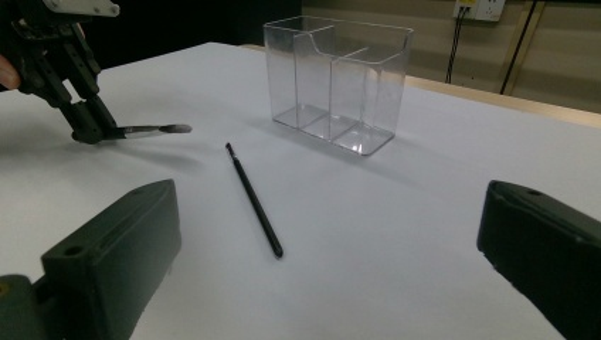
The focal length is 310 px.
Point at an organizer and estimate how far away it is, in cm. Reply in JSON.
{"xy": [336, 60], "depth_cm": 25.0}
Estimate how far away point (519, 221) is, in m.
0.07
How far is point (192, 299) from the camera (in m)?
0.17
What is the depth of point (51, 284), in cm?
5.3
